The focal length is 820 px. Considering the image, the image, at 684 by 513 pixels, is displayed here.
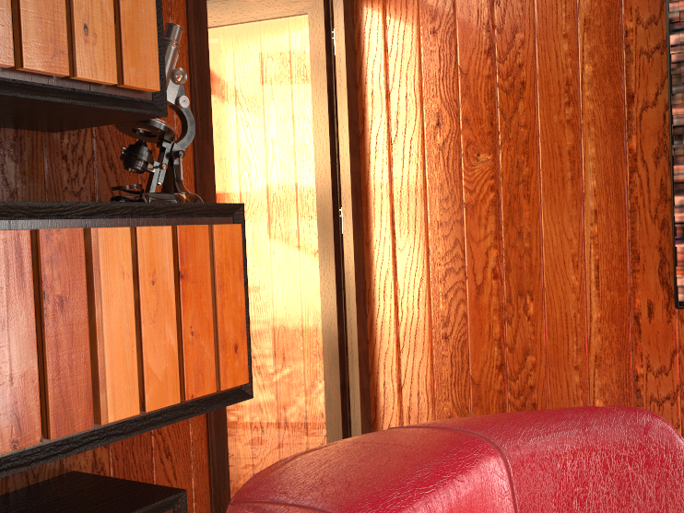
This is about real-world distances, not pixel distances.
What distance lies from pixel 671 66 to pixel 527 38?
0.42 meters

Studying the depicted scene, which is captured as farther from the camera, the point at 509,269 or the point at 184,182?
the point at 509,269

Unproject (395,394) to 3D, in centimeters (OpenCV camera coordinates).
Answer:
(17, 43, 254)

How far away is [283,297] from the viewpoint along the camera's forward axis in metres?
2.65

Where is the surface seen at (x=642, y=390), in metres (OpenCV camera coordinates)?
(0.80, 0.36, 2.13)

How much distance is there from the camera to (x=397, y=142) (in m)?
2.49

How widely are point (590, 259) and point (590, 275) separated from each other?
1.8 inches

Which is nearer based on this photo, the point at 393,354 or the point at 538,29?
the point at 538,29

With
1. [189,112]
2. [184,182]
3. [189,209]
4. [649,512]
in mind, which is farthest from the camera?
[184,182]

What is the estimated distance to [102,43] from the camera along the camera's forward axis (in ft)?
4.31

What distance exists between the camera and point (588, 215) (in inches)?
86.1

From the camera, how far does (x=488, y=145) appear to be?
91.9 inches

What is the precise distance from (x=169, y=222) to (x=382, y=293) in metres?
1.18

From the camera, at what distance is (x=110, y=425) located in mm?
1348

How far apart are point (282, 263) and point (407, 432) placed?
191 centimetres

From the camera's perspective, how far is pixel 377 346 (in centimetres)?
257

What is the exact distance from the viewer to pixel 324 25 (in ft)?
8.34

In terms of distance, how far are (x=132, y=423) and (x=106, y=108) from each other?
52 centimetres

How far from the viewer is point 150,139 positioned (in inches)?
62.7

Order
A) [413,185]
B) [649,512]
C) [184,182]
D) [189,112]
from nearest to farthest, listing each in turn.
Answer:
1. [649,512]
2. [189,112]
3. [184,182]
4. [413,185]

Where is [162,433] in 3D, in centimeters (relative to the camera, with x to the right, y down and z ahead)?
(-40, 40, 184)

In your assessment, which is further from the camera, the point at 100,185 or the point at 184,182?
the point at 184,182

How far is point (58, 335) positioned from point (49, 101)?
353 millimetres
